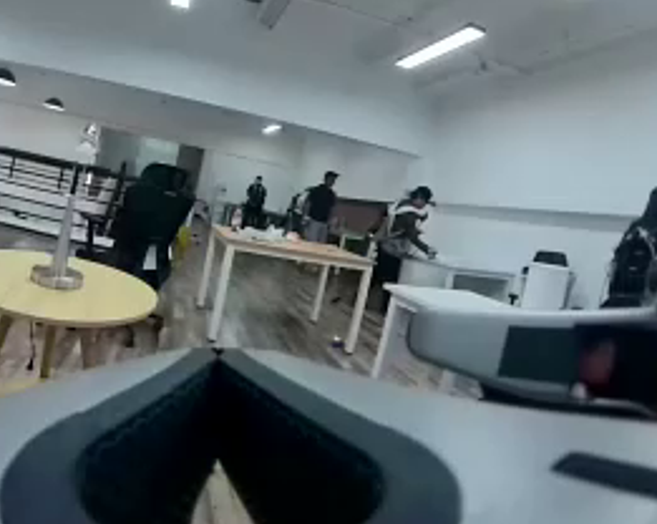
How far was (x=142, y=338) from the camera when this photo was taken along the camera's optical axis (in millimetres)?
2349

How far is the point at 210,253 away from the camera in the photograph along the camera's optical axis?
3.363 metres

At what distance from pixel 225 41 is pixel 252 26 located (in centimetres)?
45.0

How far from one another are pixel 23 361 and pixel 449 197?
517.0cm

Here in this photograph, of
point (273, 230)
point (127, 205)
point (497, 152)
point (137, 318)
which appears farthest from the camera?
point (497, 152)

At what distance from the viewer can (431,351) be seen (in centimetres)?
19.0

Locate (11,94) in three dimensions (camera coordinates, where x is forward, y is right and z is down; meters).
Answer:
(4.058, -4.784, -2.383)

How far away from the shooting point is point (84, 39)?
135.73 inches

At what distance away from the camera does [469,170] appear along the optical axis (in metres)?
5.078

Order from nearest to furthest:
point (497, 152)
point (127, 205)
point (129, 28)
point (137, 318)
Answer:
point (137, 318)
point (127, 205)
point (129, 28)
point (497, 152)

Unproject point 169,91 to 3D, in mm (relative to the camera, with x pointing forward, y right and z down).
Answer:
(4053, -1898, -2066)

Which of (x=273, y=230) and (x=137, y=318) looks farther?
(x=273, y=230)

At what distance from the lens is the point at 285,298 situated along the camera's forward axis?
4.373 metres

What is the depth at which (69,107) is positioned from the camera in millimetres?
4484

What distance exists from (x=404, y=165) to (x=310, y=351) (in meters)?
4.123

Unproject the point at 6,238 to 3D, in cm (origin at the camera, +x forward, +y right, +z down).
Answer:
(318.5, -341.4, -6.8)

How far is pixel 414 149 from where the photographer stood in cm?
560.1

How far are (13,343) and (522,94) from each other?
5.473 metres

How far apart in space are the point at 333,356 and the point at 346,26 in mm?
3838

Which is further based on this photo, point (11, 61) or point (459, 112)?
point (459, 112)

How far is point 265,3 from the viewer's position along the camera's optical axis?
12.544ft

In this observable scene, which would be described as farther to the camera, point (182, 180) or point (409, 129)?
point (409, 129)

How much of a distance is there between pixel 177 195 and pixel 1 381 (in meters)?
1.384
